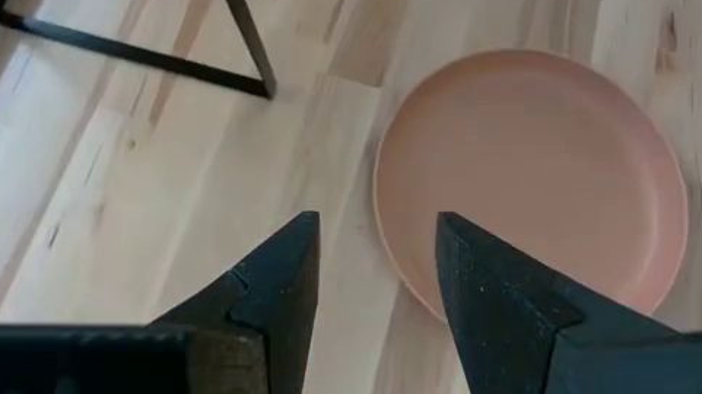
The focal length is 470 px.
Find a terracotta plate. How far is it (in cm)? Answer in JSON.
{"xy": [523, 148], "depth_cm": 30.9}
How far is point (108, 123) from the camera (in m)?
0.310
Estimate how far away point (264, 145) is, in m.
0.308
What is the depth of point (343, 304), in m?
0.281
